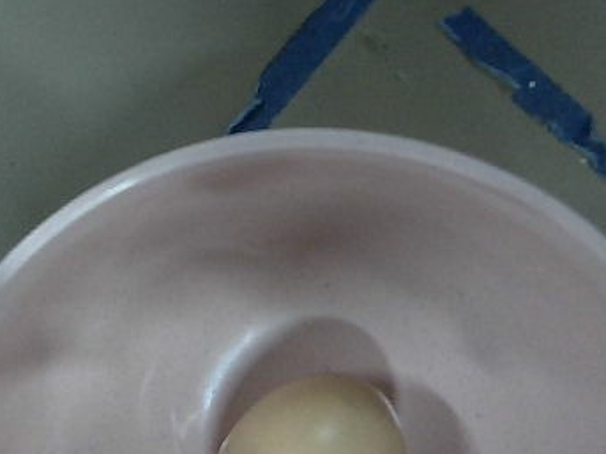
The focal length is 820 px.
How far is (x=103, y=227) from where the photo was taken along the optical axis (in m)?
0.167

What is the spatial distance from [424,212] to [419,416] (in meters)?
0.059

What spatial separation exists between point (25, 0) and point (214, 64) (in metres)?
0.050

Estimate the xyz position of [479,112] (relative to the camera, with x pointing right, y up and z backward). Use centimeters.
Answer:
(4.3, 2.9, -20.8)

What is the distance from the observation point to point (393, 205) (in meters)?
0.184

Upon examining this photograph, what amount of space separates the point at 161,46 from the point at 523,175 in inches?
3.76

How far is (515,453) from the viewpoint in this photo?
0.679 feet

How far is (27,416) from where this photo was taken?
177mm

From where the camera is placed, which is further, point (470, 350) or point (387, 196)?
point (470, 350)

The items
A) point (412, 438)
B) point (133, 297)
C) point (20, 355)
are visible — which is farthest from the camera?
point (412, 438)

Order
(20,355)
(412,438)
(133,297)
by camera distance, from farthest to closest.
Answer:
(412,438)
(133,297)
(20,355)

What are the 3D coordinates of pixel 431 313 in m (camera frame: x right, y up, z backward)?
(0.031, -0.021, -0.203)

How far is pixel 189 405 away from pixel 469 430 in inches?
2.75

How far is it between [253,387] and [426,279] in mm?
52

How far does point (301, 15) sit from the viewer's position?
0.661 feet

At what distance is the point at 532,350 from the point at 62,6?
13.8cm

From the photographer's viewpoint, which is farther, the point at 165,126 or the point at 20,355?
the point at 165,126

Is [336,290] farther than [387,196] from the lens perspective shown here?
Yes

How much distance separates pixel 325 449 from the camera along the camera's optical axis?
0.183 m

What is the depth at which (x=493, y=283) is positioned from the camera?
0.189m

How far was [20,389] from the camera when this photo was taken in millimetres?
171

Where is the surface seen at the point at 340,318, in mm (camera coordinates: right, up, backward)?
(9, -23, -208)

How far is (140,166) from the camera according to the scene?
162 millimetres
